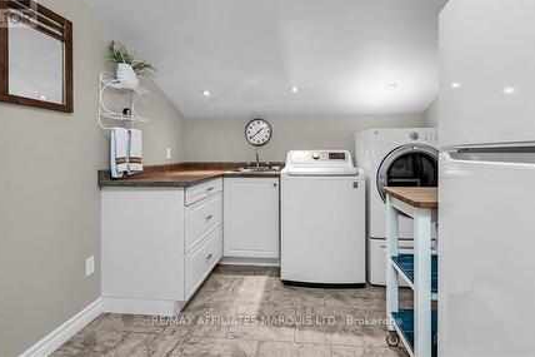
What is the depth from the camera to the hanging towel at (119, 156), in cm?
198.3
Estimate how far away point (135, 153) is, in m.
2.12
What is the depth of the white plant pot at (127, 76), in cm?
203.5
